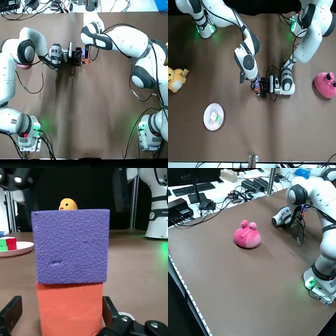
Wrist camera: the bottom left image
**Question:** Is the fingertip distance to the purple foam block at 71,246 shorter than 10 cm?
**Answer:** Yes.

